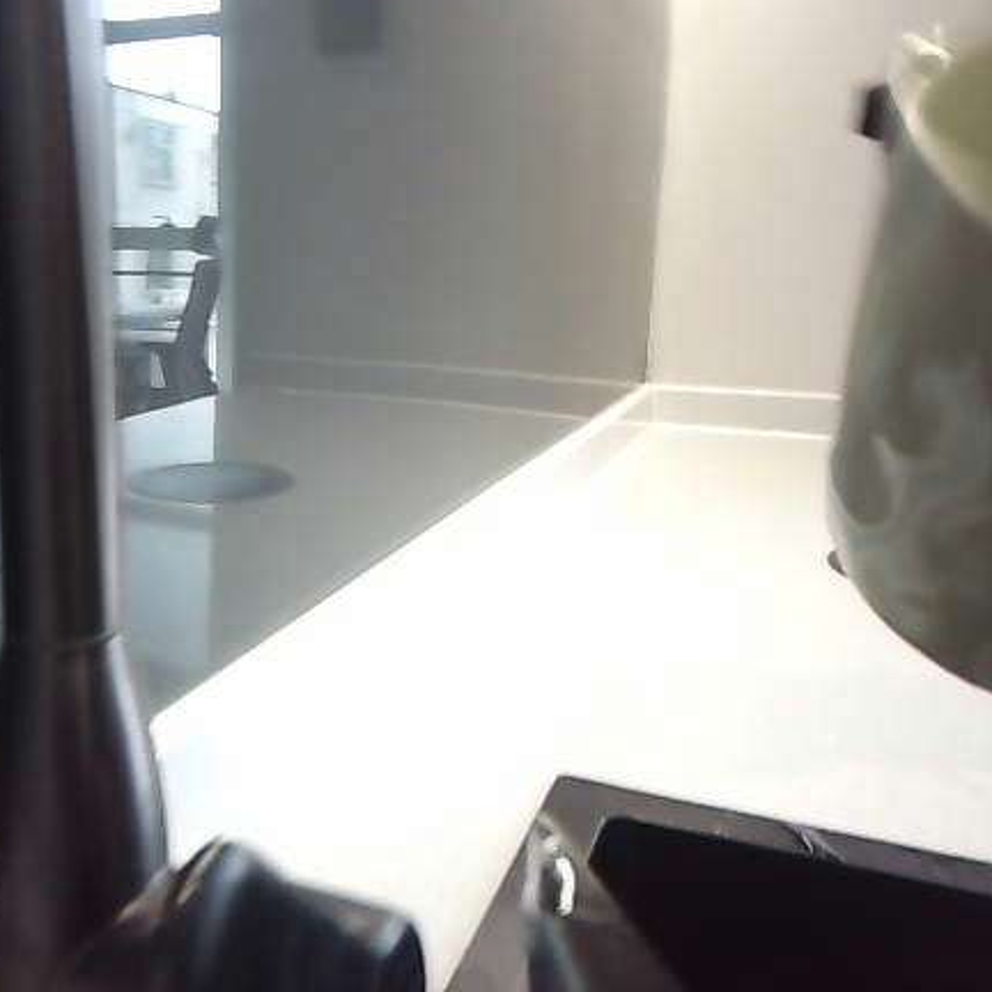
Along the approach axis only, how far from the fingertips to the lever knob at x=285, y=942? Approx. 3.0 cm.
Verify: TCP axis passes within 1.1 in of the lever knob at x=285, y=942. No
